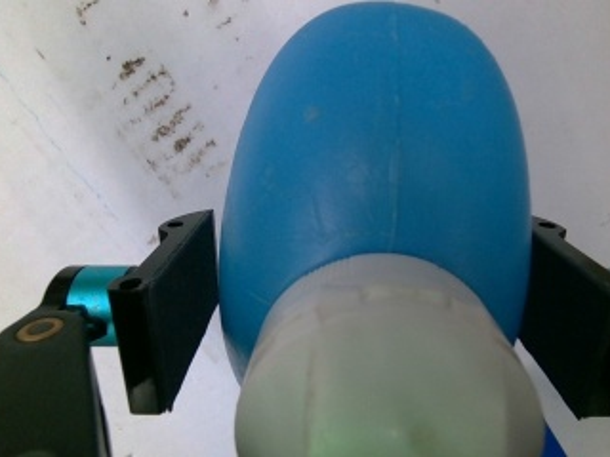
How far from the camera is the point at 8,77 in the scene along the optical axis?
0.224 meters

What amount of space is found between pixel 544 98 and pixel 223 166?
173 mm

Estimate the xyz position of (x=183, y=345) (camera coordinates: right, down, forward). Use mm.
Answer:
(-25, 25, 87)

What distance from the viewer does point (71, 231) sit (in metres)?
0.250

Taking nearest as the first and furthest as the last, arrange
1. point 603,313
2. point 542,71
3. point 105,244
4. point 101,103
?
point 603,313, point 542,71, point 101,103, point 105,244

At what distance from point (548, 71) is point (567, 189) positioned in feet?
0.210

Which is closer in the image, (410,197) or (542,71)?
(410,197)

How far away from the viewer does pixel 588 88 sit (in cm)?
20.5

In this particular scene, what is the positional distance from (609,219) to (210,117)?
22.7cm

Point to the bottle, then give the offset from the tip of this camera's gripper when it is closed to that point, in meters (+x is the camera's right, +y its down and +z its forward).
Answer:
(372,172), offset (-0.001, -0.018, -0.040)

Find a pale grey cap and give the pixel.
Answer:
(391, 379)

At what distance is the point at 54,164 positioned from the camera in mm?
237

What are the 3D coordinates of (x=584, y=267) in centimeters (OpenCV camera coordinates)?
(5.3, 0.7, 7.6)

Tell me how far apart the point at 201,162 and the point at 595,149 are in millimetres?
213

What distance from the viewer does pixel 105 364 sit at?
0.278 metres

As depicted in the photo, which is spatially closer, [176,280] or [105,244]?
[176,280]

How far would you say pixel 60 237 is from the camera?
25.1 cm

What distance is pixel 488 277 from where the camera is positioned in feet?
0.254

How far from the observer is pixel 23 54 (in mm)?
220
